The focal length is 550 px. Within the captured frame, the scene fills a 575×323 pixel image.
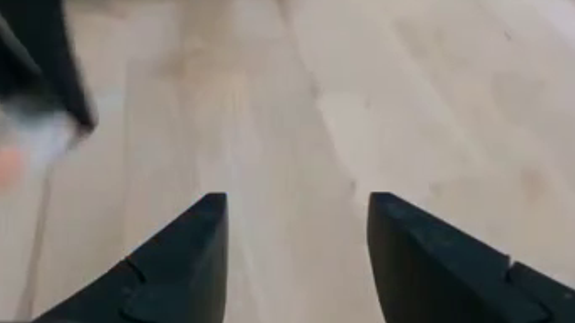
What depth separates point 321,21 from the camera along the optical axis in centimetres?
49.0

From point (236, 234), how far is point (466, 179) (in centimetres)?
14.9

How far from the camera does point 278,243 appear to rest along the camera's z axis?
0.314 metres

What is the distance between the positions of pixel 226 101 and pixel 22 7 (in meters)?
0.229

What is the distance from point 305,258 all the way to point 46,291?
141mm

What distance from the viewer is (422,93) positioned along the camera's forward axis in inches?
16.31

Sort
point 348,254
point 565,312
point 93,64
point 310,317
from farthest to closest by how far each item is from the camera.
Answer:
point 93,64 → point 348,254 → point 310,317 → point 565,312

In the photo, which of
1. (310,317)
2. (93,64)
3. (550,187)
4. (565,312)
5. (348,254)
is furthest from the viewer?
(93,64)

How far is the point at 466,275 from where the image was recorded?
74mm

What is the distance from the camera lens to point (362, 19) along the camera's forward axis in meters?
0.490

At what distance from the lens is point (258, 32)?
1.549 ft

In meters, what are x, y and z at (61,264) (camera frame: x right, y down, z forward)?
(-0.126, 0.057, 0.299)

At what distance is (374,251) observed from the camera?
106 mm

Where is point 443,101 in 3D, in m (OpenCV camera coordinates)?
(0.113, -0.044, 0.408)

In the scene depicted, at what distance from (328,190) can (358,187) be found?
0.063ft

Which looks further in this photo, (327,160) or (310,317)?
(327,160)

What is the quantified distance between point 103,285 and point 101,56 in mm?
412

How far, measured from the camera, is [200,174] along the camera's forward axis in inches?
13.81

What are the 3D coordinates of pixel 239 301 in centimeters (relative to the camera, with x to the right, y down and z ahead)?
(-2.5, 7.2, 28.7)

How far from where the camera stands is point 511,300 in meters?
0.067

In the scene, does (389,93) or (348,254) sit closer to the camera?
(348,254)

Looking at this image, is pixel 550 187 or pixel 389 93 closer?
pixel 550 187

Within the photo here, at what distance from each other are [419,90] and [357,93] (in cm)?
4.7
